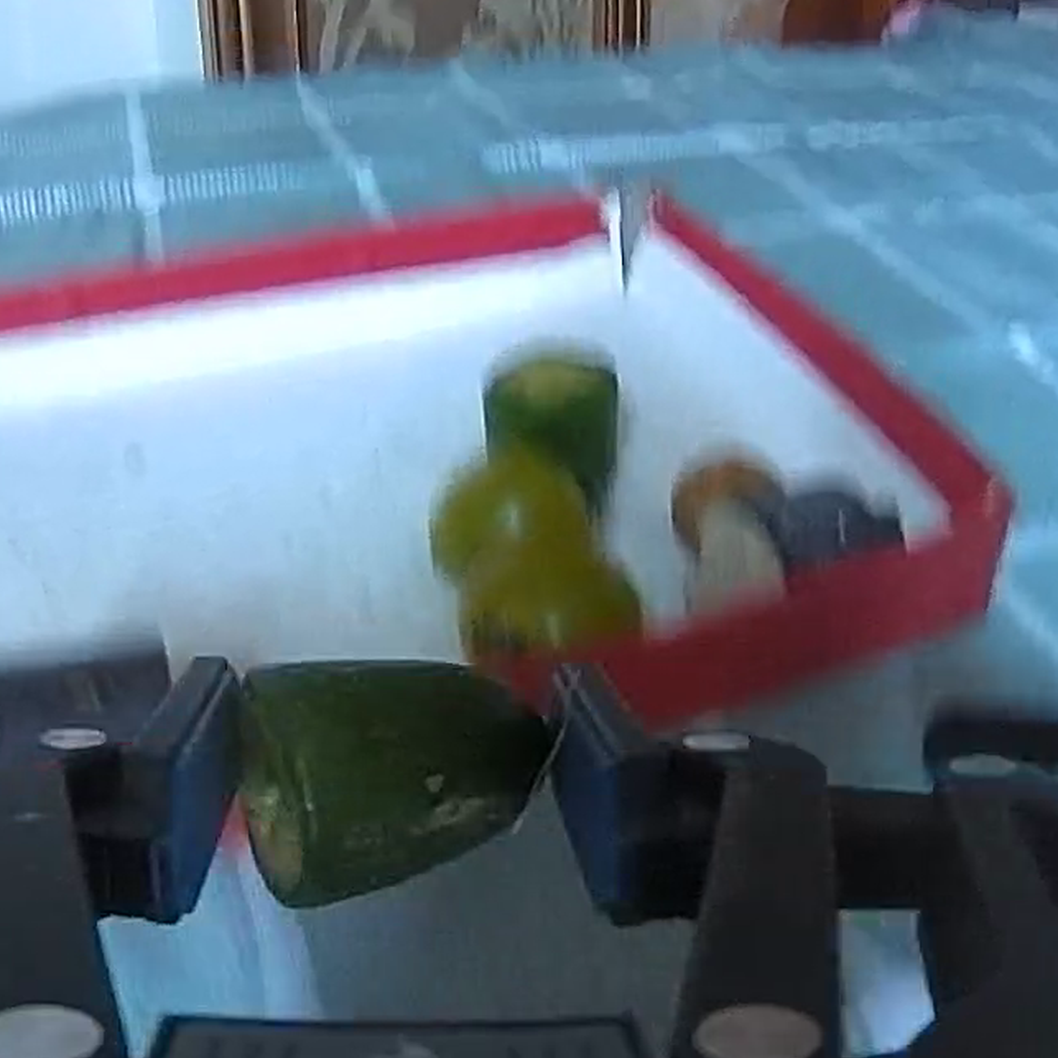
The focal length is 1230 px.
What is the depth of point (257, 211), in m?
0.486
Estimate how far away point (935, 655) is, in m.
0.244
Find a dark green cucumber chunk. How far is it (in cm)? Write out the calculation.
Pixel: (385, 775)
Edges: (392, 659), (398, 885)
Apparent size = sqrt((398 - 392)^2 + (885 - 659)^2) = 226 px
Physical size ≈ 2.6 cm
Distance from the camera = focal length * physical size / apparent size = 1230 * 2.6 / 226 = 14.2 cm
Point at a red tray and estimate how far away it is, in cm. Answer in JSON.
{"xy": [830, 649], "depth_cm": 23.2}
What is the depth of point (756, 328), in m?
0.335
